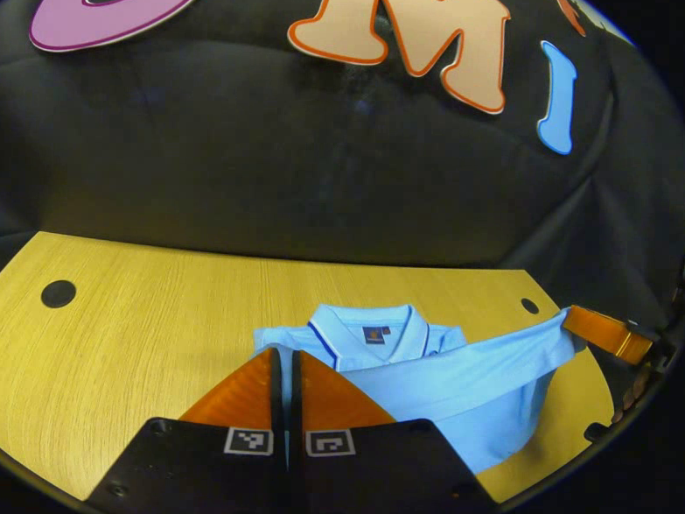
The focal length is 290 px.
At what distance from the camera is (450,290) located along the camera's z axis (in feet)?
1.54

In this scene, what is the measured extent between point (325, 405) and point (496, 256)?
59.3 cm

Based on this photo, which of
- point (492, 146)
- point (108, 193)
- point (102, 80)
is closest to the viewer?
point (102, 80)

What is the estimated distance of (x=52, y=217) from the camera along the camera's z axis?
23.4 centimetres

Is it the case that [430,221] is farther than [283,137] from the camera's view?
Yes

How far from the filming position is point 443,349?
0.33 meters

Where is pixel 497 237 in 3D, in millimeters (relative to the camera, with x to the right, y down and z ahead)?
(321, -38, 512)

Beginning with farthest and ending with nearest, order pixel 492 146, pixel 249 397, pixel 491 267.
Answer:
1. pixel 491 267
2. pixel 492 146
3. pixel 249 397

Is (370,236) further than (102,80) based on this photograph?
Yes

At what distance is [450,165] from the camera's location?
35.2cm

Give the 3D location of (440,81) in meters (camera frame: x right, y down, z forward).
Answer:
(0.133, -0.235, 0.265)

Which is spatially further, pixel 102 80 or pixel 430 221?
pixel 430 221

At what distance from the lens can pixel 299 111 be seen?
0.842ft

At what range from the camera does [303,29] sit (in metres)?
0.19

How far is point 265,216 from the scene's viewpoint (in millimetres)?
345

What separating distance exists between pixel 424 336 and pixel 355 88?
0.34 metres

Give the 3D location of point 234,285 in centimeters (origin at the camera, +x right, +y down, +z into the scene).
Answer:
(-13.6, 4.3, 33.8)

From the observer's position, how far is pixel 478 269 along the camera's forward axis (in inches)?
22.70

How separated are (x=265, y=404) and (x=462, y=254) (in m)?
0.51

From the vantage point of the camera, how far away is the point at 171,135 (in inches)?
9.00

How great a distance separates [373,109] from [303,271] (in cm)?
26.6

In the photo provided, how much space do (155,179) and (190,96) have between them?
0.395ft

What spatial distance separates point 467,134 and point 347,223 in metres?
0.23
